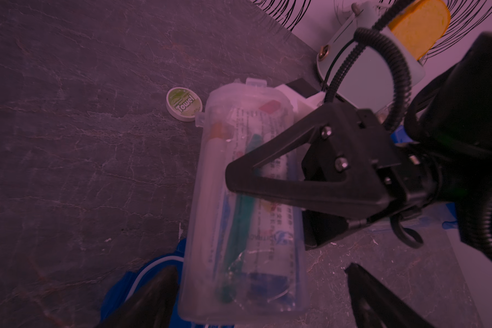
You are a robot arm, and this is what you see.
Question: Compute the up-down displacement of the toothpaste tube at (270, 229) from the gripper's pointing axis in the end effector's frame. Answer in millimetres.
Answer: 17 mm up

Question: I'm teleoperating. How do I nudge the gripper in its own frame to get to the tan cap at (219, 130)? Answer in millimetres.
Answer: 28 mm to the left, 52 mm up and 59 mm forward

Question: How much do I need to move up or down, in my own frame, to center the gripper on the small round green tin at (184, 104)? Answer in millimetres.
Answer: 46 mm up

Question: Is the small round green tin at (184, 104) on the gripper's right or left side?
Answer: Left

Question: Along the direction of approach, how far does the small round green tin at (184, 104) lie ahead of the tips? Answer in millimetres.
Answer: 192 mm

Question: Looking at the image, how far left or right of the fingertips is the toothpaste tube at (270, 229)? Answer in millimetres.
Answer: 5 mm to the right

